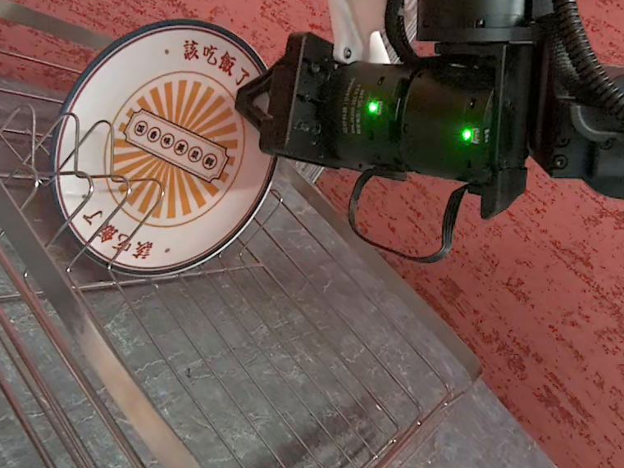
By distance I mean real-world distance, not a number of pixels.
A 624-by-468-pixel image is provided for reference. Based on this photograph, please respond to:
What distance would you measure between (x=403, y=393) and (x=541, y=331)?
304 mm

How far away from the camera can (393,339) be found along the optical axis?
0.67m

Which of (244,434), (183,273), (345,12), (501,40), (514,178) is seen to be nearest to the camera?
(501,40)

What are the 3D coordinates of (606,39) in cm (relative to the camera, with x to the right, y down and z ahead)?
(42.2, -25.9, 75.1)

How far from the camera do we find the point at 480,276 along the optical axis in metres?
0.84

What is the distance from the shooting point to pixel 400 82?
0.29 m

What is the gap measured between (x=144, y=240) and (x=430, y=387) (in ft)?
1.24

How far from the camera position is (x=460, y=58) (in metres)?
0.27

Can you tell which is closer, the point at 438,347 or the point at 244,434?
the point at 244,434

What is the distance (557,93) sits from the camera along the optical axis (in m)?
0.25

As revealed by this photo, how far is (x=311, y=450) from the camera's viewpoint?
16.87 inches

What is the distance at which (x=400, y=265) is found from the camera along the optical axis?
92.0 centimetres

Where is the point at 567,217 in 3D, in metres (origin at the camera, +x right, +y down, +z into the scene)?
(0.369, -0.022, 0.766)

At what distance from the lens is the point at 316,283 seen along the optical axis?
25.79 inches

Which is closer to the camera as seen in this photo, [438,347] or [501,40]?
[501,40]

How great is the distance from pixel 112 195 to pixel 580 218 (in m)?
0.63

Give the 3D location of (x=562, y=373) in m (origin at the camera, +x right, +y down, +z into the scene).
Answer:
(0.356, 0.183, 0.758)

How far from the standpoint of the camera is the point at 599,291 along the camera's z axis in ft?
2.42

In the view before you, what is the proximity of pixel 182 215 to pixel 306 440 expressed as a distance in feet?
0.61

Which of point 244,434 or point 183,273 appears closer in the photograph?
point 244,434

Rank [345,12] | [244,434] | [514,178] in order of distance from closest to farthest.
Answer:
[514,178] → [345,12] → [244,434]

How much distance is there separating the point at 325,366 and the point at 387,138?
290 millimetres

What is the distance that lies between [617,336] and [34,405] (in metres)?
0.69
